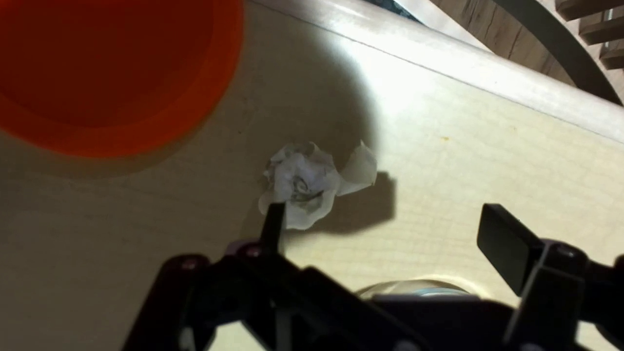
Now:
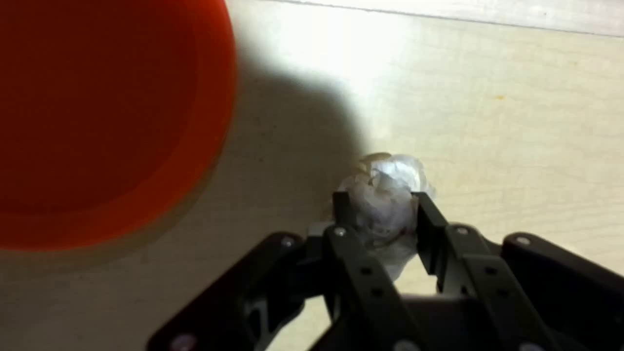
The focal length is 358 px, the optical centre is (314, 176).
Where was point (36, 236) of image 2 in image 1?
[48, 138]
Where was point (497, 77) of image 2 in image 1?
[446, 121]
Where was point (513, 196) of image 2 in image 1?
[441, 225]
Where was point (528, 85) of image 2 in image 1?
[471, 135]
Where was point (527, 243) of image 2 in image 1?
on the gripper
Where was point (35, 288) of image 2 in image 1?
[33, 181]
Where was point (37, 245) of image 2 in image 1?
[46, 145]
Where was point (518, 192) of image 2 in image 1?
[446, 222]
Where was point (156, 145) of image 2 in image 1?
[161, 95]
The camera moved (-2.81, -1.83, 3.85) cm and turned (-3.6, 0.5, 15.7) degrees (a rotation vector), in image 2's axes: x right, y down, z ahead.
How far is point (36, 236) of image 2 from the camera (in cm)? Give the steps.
Same point in image 1: (48, 138)
Lens distortion: small
Without the rotation = (48, 138) rotated by (3.6, -0.5, -15.7) degrees = (39, 190)
Shift in y = 190 − 236 = -46 px
Pixels from centre = 190 − 176 = 14 px
Depth = (focal length × move down − pixels from centre × move ahead) ÷ shift = (358 × (-1.83) − 14 × 3.85) ÷ (-46) = (-655.14 − 53.9) ÷ (-46) = -709.04 ÷ (-46) = 15.4 cm
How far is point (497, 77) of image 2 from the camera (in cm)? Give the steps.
Same point in image 1: (446, 121)
Lens distortion: small
Without the rotation = (446, 121) rotated by (3.6, -0.5, -15.7) degrees = (421, 64)
Shift in x = 421 − 497 = -76 px
Pixels from centre = 421 − 314 = 107 px
Depth = (focal length × move right − pixels from centre × move ahead) ÷ shift = (358 × (-2.81) − 107 × 3.85) ÷ (-76) = (-1005.98 − 411.95) ÷ (-76) = -1417.93 ÷ (-76) = 18.7 cm
